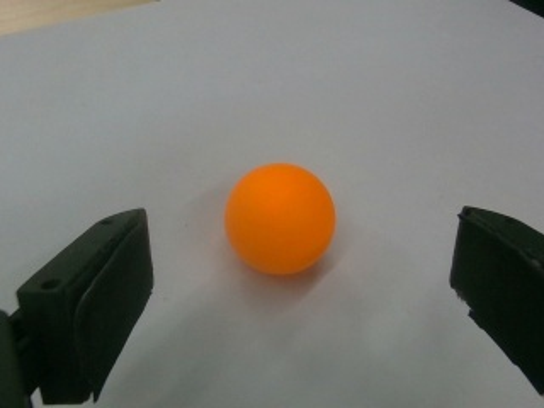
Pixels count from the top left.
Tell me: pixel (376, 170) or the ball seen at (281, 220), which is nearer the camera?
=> The ball seen at (281, 220).
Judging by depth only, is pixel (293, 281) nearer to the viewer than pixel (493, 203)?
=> Yes.
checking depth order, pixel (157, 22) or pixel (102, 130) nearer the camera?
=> Pixel (102, 130).
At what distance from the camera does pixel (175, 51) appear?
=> ~8.5 inches.
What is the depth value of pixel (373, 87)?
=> ~8.9 inches.
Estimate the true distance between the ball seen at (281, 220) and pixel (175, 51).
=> ~5.8 inches.
